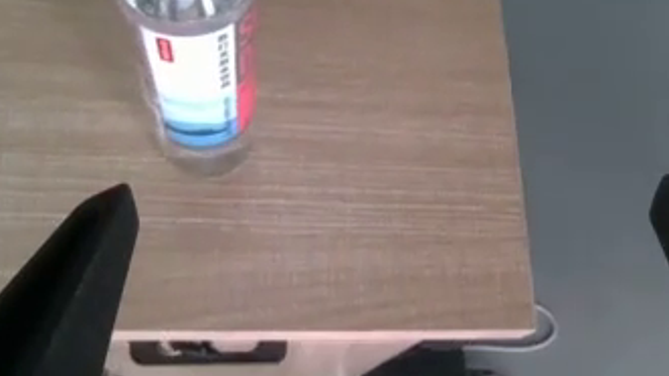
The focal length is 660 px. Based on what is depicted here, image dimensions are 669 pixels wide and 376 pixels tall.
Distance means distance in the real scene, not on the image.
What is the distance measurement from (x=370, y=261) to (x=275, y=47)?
0.513ft

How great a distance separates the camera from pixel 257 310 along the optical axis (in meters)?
0.37

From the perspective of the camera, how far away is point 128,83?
1.351 ft

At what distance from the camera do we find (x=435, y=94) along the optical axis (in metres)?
0.45

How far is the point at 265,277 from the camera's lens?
14.72 inches

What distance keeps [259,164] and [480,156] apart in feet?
0.47

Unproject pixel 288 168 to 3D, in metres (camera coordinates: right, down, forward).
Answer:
(-0.028, -0.011, 0.403)

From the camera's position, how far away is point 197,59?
288mm

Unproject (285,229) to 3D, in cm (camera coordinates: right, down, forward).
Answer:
(-2.9, 2.5, 38.7)

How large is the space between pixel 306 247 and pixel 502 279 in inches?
4.86

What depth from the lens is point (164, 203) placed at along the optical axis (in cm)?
38.4

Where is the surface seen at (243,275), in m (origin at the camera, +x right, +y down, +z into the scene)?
(-0.052, 0.050, 0.373)

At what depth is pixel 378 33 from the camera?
456 millimetres

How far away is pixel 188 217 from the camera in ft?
1.25

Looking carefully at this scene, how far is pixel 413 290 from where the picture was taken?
0.39 meters

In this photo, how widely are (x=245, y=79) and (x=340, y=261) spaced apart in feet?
0.39

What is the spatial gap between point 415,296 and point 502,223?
0.08 meters

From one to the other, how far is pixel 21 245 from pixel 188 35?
17.1 cm
